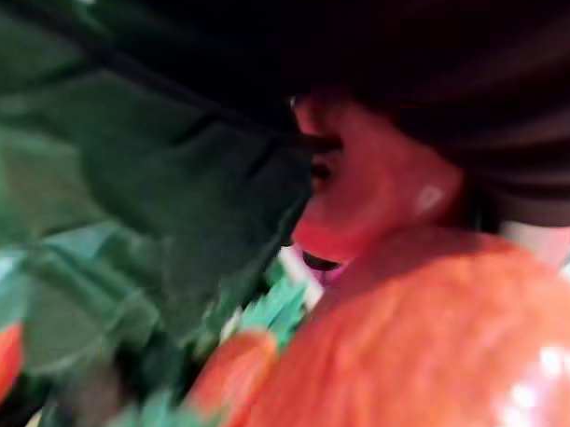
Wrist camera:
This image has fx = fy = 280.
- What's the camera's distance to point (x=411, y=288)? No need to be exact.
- about 7 cm
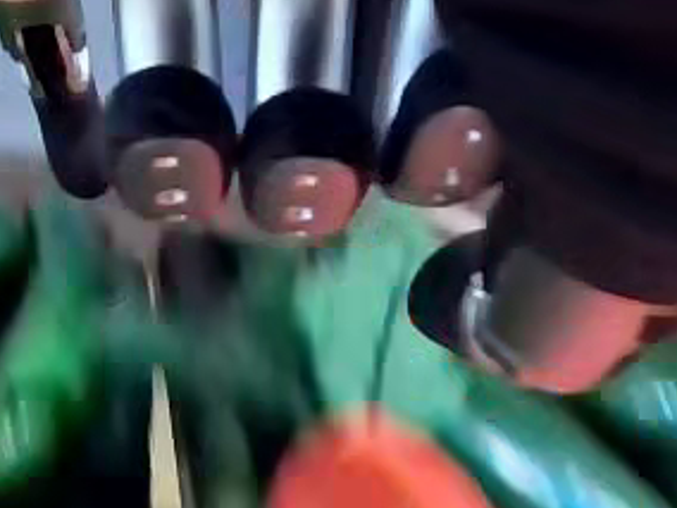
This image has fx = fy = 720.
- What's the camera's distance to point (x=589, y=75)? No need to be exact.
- about 6 cm
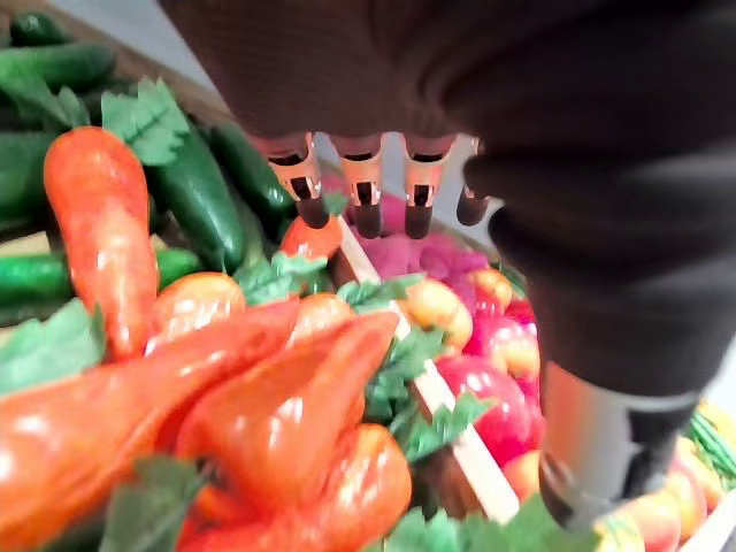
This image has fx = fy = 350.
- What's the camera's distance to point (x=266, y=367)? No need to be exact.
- about 14 cm
